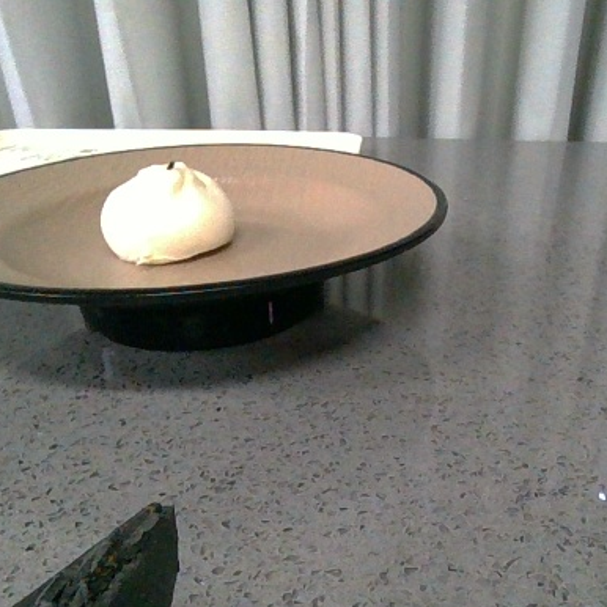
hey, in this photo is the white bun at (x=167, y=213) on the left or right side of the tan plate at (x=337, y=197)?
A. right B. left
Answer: B
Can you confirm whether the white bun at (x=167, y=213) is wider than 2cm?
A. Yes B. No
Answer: A
